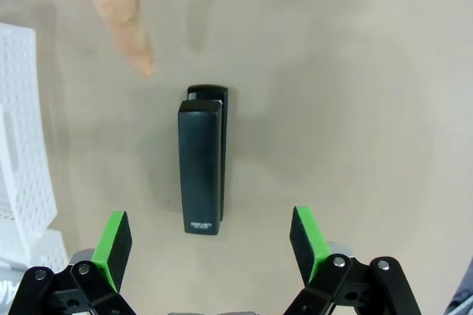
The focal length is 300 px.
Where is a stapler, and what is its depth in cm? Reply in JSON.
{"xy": [202, 166], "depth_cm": 21.0}
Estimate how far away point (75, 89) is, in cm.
25.7
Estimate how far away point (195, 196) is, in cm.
22.1
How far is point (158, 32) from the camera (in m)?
0.237
